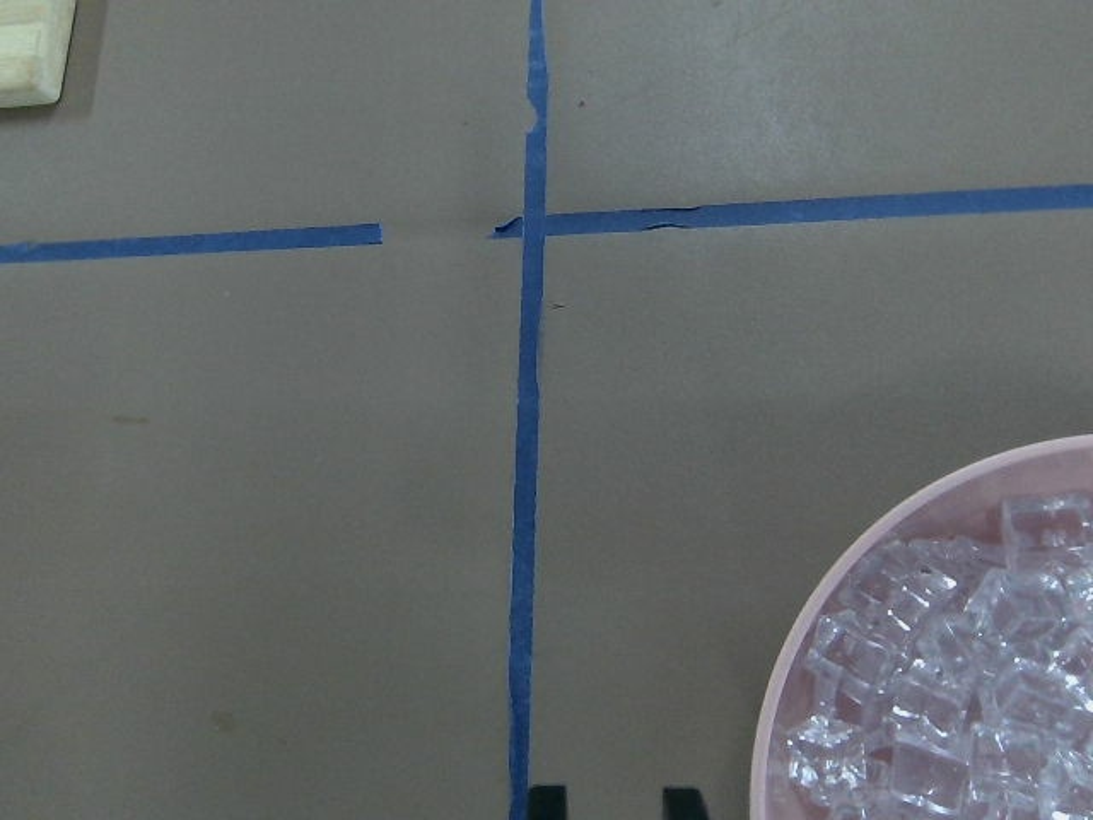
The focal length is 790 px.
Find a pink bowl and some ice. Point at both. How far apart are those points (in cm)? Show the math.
Pink bowl: pixel (958, 504), depth ≈ 23.4 cm
Ice: pixel (825, 743), depth ≈ 25.4 cm
Offset across the image ≈ 8.6 cm
Depth offset = 25.4 − 23.4 = 2.0 cm
Distance = √(offset across the image² + depth offset²) = √(8.6² + 2.0²) = 8.8 cm
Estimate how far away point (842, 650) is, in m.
0.252
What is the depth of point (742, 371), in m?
0.328
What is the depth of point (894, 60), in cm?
34.0
